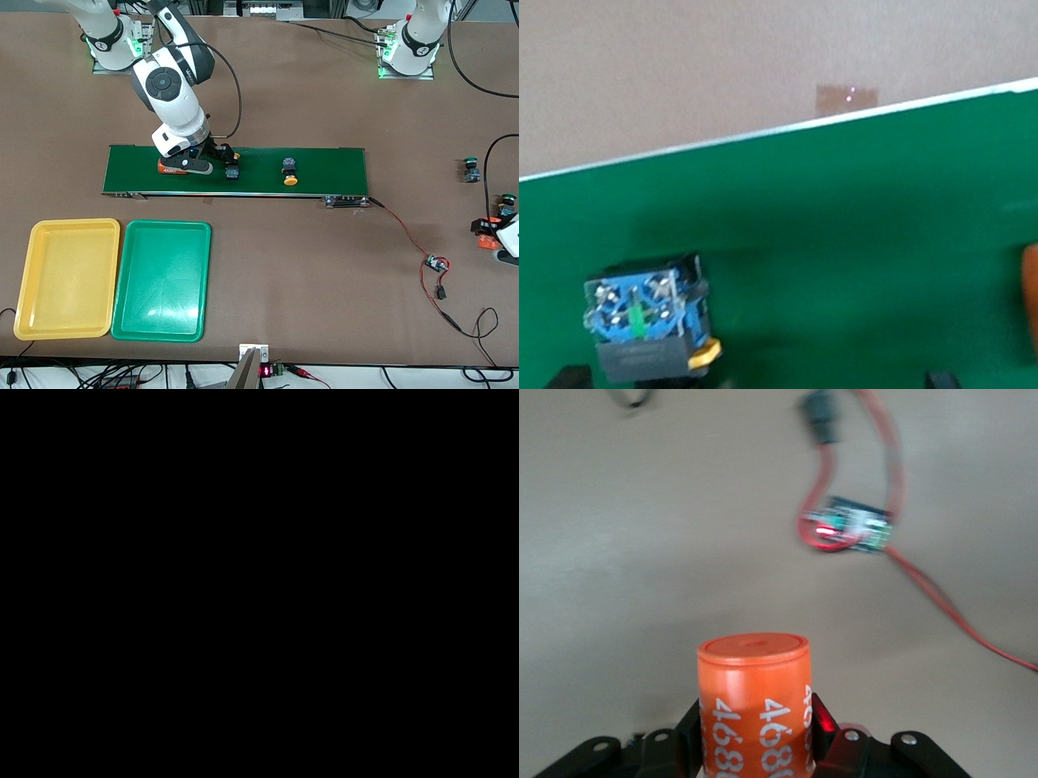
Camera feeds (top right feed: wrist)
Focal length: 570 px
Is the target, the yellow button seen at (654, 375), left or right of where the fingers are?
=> left
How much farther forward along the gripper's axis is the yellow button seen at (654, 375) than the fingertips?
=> 24 millimetres
